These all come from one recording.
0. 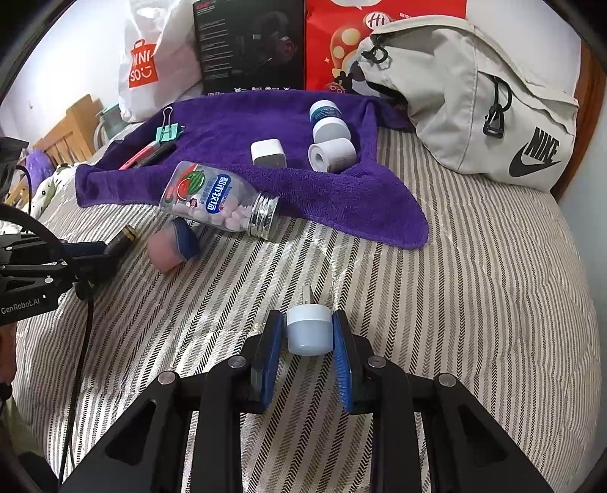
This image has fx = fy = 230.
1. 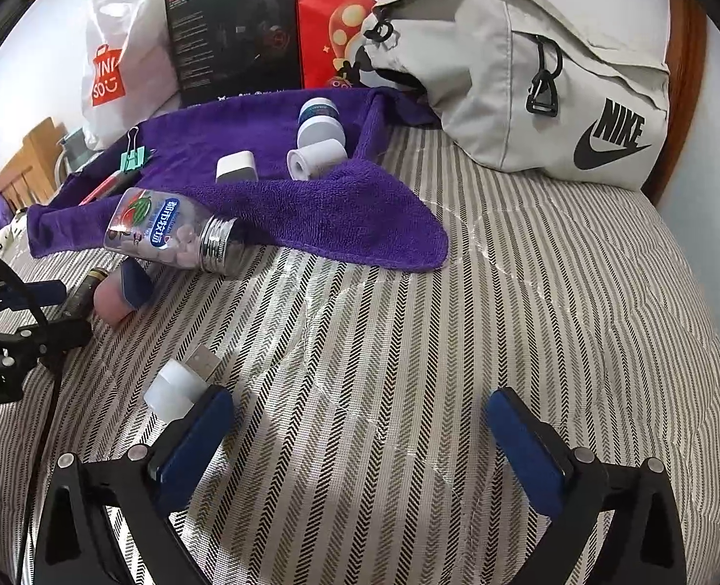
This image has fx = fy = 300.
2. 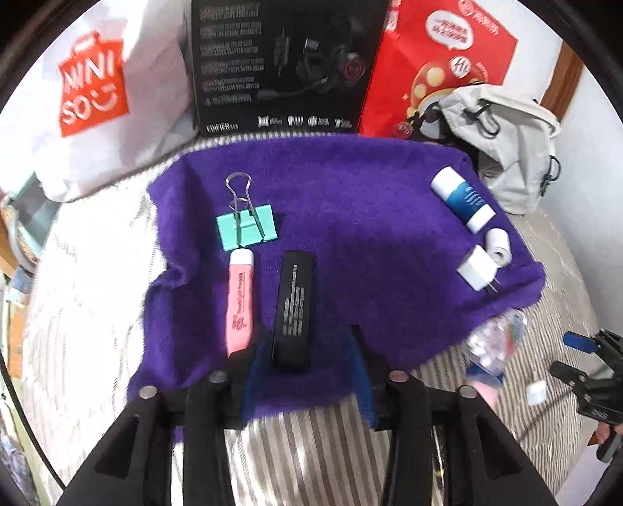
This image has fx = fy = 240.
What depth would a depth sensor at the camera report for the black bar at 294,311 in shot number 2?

0.146 meters.

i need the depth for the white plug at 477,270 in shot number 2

It's about 0.168 meters away.

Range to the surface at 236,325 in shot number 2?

It's roughly 0.136 meters from the lens.

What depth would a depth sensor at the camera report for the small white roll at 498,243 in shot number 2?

The camera is 0.184 meters from the small white roll at 498,243 in shot number 2.

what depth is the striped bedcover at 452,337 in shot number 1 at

Approximately 0.127 meters.

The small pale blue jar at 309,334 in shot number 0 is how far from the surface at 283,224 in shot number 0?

Around 0.089 meters.

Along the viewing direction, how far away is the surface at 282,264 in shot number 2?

Somewhere near 0.162 meters.

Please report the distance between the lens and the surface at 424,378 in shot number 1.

Around 0.114 meters.

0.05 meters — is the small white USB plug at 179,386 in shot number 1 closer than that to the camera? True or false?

False

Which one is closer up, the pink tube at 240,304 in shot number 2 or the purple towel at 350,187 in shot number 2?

The pink tube, I think.

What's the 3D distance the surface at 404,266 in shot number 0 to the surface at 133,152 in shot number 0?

I'd say 0.361 meters.

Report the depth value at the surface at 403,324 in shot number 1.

The camera is 0.131 meters from the surface at 403,324 in shot number 1.

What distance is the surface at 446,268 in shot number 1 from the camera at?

About 0.152 meters.

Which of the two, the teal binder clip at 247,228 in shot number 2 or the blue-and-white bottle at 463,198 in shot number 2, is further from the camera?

I think the blue-and-white bottle.

